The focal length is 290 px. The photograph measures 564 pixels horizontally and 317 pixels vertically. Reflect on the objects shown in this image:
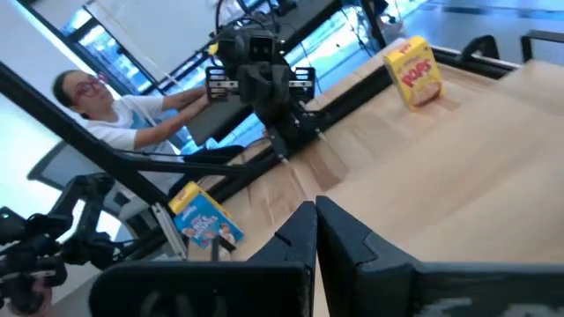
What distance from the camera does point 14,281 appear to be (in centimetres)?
54.0

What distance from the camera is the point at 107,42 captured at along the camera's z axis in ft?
9.05

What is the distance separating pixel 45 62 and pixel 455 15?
3.83m

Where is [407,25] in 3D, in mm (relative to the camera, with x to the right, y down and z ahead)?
(1244, -1366, 2904)

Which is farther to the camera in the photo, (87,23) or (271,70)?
(87,23)

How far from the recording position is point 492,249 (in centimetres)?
20.2

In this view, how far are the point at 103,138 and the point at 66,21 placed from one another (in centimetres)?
249.2

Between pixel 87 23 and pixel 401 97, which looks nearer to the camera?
pixel 401 97

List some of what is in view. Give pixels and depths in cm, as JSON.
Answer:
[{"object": "person", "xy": [97, 97], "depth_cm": 121.6}]

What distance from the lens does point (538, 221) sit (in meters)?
0.20

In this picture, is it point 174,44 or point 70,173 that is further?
point 174,44

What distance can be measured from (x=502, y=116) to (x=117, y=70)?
3358 mm

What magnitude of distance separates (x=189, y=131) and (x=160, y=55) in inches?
83.85

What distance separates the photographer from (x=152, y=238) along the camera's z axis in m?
0.78

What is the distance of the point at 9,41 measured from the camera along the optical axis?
2.54 meters

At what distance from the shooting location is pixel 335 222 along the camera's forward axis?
3.14 inches

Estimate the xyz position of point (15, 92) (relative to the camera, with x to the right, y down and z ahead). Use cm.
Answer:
(-48.4, -11.8, 50.5)

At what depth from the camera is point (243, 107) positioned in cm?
99.4
